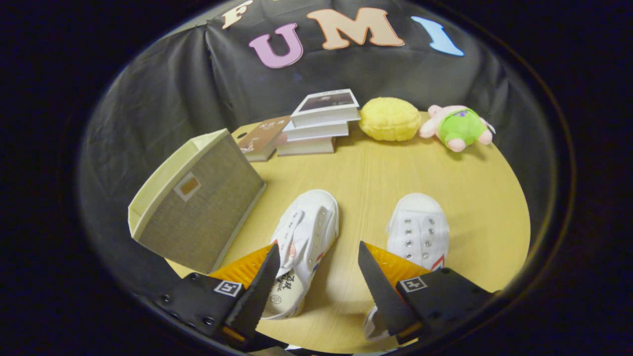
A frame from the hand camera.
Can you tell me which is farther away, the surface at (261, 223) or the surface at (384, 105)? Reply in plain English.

The surface at (384, 105), it's more distant.

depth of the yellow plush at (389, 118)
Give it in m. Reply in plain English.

0.325 metres or so.

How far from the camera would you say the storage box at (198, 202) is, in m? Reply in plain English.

That's 0.205 metres.

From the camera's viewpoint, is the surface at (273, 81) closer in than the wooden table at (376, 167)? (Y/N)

N.

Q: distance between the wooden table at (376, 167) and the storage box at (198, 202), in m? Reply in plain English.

About 0.344 metres, straight-line.

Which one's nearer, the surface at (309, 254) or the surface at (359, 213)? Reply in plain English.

Closer: the surface at (309, 254)

